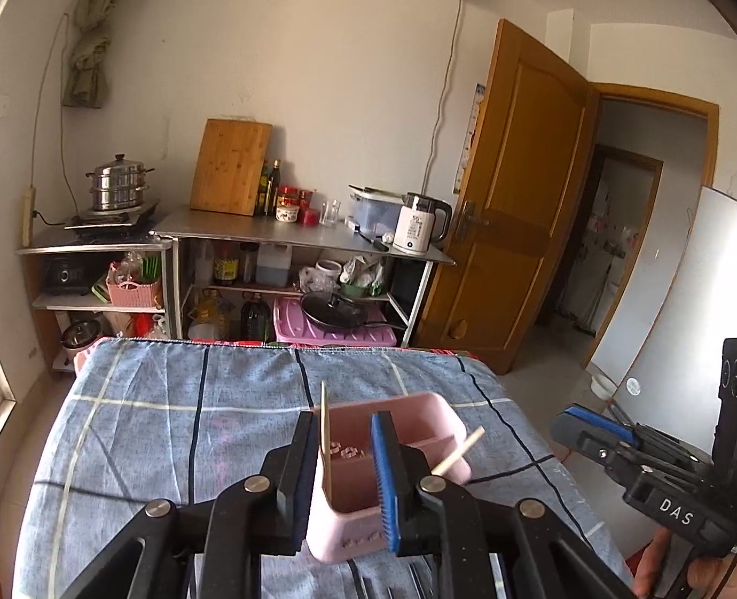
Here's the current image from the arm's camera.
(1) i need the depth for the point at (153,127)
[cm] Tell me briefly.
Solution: The camera sees the point at (153,127) at a depth of 113.2cm.
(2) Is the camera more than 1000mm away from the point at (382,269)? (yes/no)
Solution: yes
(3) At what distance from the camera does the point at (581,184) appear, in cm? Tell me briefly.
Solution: From where the picture was taken, the point at (581,184) is about 151.1cm away.
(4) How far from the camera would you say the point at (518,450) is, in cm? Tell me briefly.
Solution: The depth of the point at (518,450) is 45.6cm.
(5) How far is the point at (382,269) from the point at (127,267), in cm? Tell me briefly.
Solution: A straight line from the point at (382,269) to the point at (127,267) would be 117.4cm long.
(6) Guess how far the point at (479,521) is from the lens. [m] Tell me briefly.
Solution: The z-distance from the camera to the point at (479,521) is 0.060m.
